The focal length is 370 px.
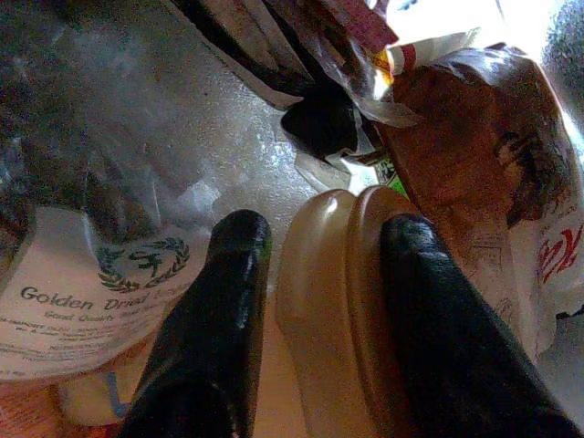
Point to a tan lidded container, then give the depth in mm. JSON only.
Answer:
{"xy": [338, 310], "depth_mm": 77}

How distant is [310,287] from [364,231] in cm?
1.9

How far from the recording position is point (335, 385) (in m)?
0.074

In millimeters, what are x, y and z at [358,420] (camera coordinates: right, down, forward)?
(12, 38, 69)

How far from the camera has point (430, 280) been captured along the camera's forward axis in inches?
2.68

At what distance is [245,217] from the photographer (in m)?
0.101

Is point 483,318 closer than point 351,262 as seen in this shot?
Yes

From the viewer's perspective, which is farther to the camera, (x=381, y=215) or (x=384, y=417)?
(x=381, y=215)

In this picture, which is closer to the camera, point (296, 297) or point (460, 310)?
point (460, 310)

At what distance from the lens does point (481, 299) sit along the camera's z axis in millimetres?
66

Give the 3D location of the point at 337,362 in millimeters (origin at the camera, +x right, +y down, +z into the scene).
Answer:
(8, 29, 74)

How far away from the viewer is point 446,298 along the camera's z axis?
0.208 feet

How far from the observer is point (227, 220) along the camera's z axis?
0.332 feet

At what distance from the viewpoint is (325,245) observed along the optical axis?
0.090 m

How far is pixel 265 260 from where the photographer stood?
0.090m

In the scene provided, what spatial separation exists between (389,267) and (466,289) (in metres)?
0.018
